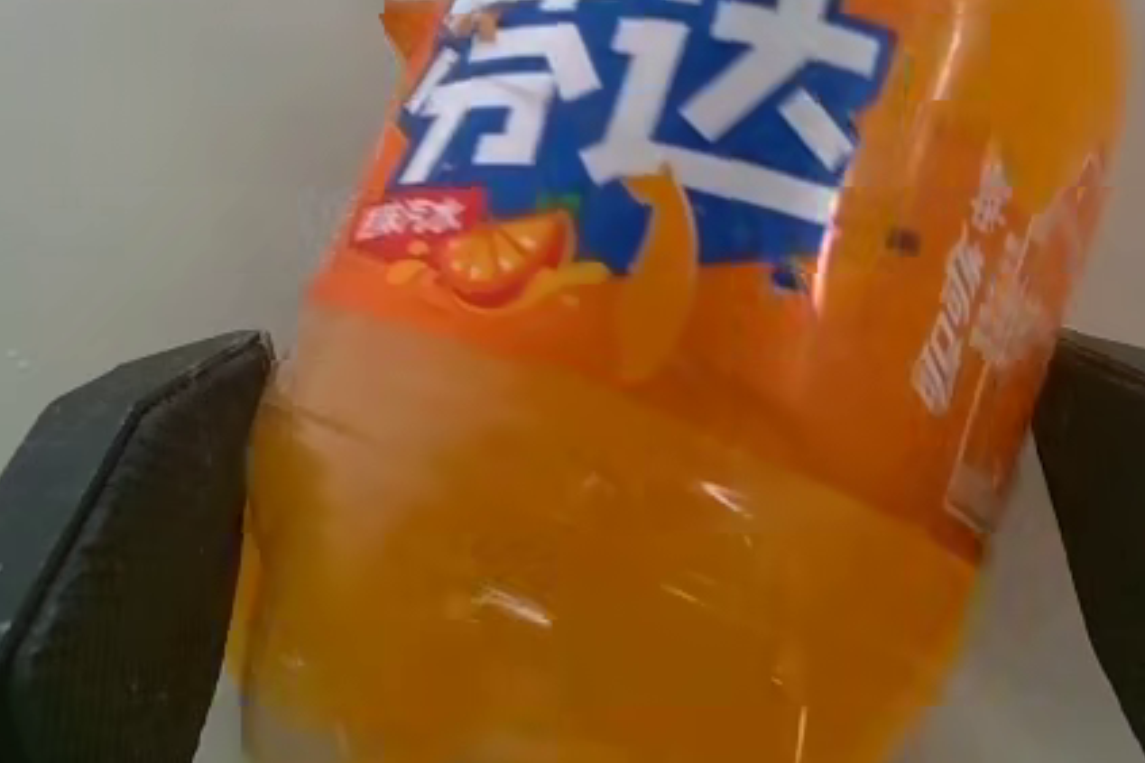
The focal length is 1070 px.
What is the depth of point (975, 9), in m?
0.080
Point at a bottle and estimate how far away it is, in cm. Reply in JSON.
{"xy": [645, 423], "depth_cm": 7.5}
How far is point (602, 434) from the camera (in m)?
0.075
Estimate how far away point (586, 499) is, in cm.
7.5
